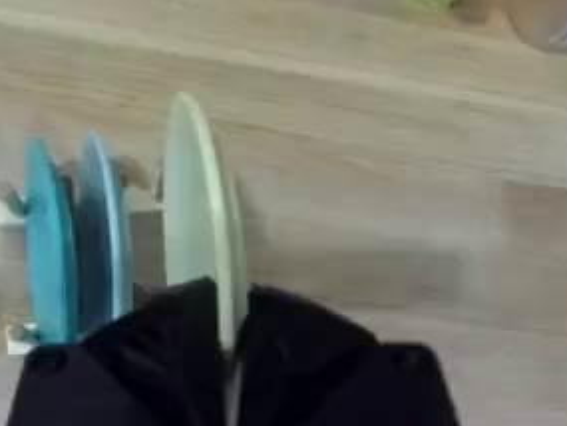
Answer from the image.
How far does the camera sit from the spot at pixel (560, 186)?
Close to 46.8 centimetres.

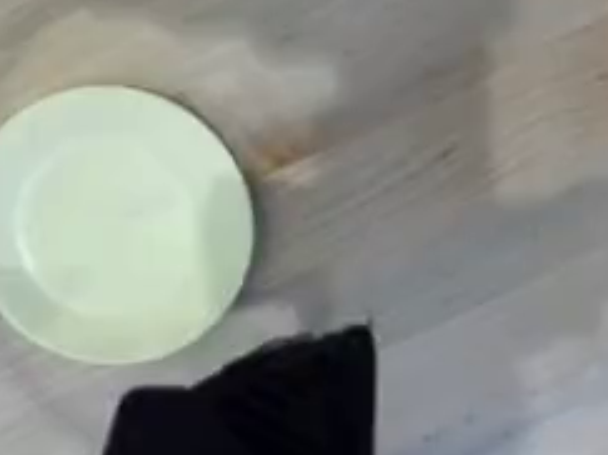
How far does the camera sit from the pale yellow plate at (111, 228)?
Close to 38.5 centimetres.

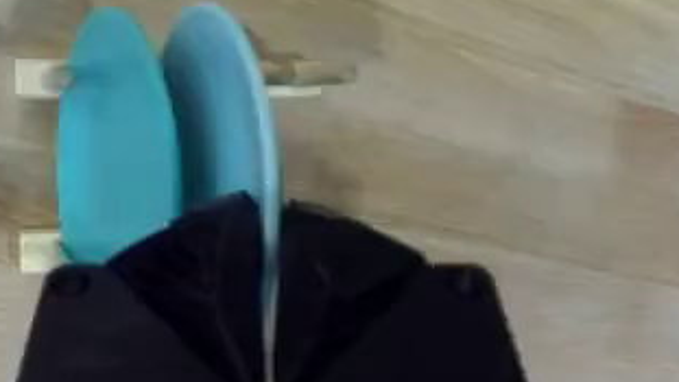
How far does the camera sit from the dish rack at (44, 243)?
Close to 30.0 centimetres.

